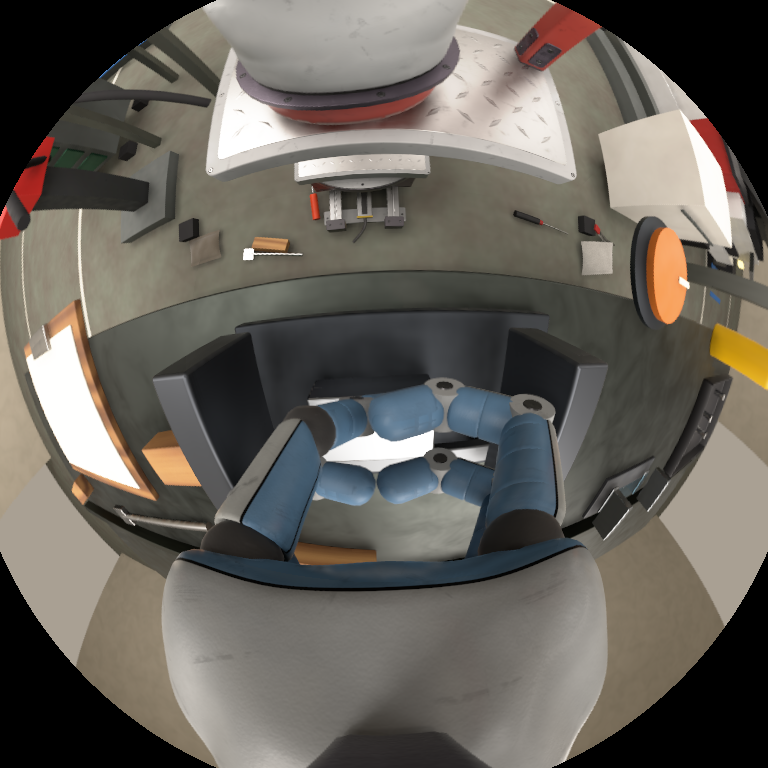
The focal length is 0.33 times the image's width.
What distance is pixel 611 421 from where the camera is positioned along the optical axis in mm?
228

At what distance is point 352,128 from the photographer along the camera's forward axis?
0.124m

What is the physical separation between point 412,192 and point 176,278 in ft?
3.731

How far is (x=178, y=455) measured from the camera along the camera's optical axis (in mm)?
170

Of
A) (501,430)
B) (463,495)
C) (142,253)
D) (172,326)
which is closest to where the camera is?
(501,430)

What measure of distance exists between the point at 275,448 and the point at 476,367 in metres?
0.141

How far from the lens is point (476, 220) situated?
84.5 centimetres

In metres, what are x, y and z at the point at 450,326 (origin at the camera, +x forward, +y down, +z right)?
(0.152, -0.036, 0.042)

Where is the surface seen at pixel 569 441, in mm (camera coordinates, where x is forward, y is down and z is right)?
(91, 26, 84)

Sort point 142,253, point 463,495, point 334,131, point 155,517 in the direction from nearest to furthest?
1. point 463,495
2. point 334,131
3. point 155,517
4. point 142,253

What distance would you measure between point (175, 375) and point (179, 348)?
141mm

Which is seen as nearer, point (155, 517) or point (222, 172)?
point (222, 172)

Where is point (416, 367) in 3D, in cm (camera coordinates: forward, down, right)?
(16.2, -1.1, 2.1)

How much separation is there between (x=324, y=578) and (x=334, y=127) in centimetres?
25.1

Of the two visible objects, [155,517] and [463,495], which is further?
[155,517]

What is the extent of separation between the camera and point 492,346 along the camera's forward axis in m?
0.158

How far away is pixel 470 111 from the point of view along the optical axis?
0.115 meters

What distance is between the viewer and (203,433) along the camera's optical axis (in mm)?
79

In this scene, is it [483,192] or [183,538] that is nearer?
[183,538]

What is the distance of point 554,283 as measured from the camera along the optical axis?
159 mm

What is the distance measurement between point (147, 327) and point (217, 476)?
7.09 inches

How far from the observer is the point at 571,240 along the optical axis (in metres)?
0.860

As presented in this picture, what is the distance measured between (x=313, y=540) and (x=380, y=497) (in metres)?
0.131
